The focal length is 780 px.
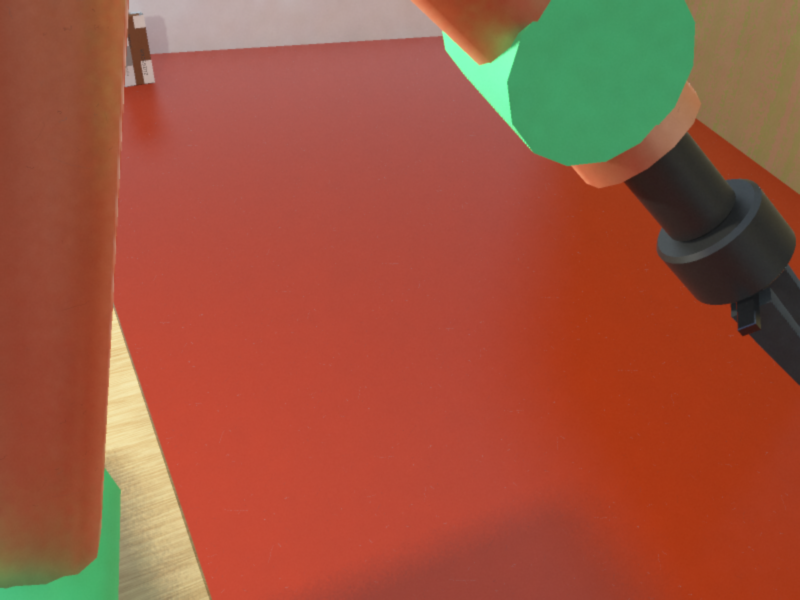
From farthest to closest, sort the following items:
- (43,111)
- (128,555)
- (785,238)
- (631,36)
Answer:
(128,555), (785,238), (631,36), (43,111)

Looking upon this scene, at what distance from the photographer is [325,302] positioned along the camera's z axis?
2.053 metres

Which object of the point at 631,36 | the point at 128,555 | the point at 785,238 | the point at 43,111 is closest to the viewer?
the point at 43,111

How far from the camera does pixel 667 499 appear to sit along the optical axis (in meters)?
1.561

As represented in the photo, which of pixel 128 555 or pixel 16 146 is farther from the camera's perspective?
pixel 128 555

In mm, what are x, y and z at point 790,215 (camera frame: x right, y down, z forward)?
(1245, -269, 2485)

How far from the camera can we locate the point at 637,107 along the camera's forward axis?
36.1 centimetres

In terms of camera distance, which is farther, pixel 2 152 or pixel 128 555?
pixel 128 555

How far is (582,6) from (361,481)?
4.438 feet

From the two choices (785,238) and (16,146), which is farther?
(785,238)

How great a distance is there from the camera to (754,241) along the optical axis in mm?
403

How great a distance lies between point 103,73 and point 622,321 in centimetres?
190.6

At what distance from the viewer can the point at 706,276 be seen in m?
0.417

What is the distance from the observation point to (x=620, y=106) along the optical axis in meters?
0.358

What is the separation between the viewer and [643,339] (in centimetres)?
196.4

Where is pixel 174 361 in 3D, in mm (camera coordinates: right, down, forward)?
(-535, 146, 1851)

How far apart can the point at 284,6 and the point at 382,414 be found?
7.998 ft

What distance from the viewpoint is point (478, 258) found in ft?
7.347

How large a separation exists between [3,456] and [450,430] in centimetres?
143.9

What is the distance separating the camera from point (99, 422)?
328 millimetres

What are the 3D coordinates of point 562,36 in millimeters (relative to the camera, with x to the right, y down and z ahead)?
(69, -112, 330)

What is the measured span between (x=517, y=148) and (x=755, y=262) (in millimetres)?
2483

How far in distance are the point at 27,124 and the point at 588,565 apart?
1.396 m
